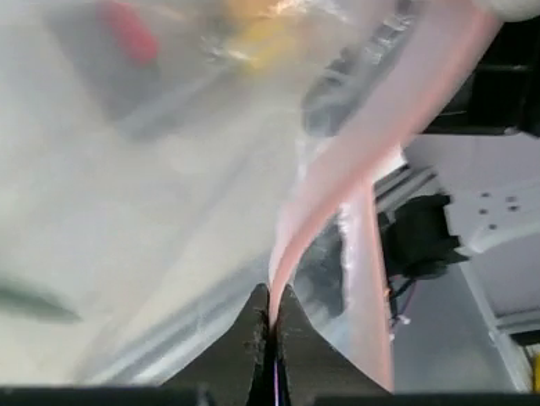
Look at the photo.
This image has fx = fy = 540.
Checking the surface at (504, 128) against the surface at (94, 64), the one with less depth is the surface at (504, 128).
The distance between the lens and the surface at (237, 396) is 75 mm.
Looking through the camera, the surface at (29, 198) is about 377 mm away.
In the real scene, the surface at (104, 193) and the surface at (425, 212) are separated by 351 mm, point to point.
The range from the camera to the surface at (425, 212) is 599 mm.
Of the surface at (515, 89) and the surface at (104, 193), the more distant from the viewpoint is the surface at (104, 193).
